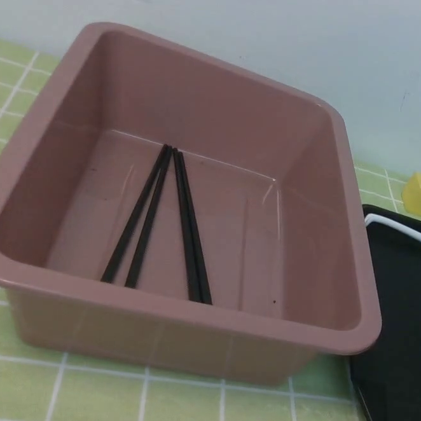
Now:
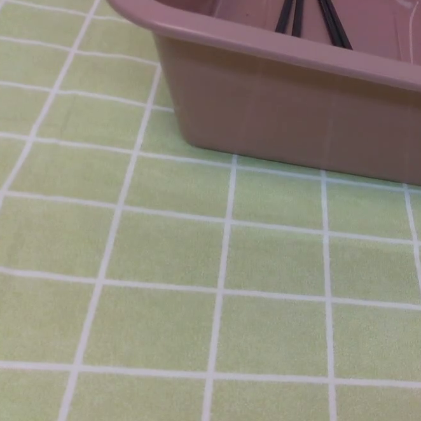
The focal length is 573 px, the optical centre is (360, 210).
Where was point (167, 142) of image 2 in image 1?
[2, 340]
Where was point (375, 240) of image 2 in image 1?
out of view
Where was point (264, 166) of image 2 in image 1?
[93, 365]
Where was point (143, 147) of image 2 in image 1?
out of view
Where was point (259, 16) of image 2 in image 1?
[115, 204]
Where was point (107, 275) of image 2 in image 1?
out of view
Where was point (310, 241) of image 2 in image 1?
out of view
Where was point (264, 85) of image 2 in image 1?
[93, 314]
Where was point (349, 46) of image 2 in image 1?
[198, 234]
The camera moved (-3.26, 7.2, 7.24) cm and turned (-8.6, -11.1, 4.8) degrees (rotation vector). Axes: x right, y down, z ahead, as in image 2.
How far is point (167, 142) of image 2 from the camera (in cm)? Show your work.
Same point in image 1: (2, 340)
Lens distortion: small
With the camera's turn undone = (2, 340) rotated by (8.6, 11.1, -4.8) degrees = (155, 266)
Parallax in y = 266 - 142 = 124 px
Pixels from centre = 266 - 210 = 56 px
Depth = (focal length * move down - pixels from centre * move ahead) / parallax = (573 * 7.2 - 56 * 7.24) / 124 = (4125.6 - 405.44) / 124 = 3720.16 / 124 = 30.0 cm
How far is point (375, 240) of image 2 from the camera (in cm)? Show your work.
Same point in image 1: out of view, so can't triangulate
Depth ≈ 29.4 cm
